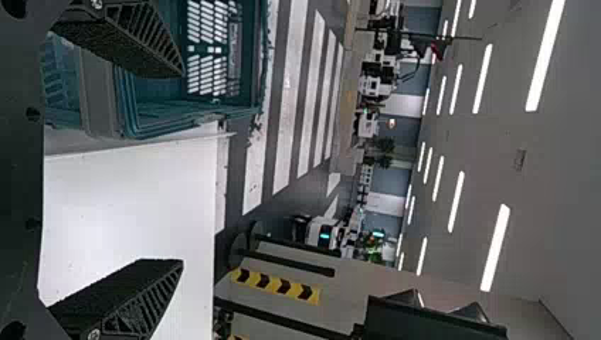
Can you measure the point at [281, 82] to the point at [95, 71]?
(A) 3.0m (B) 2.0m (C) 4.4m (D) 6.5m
A
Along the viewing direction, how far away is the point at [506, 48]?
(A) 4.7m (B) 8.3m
A
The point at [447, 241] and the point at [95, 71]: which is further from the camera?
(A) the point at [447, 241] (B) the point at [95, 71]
A
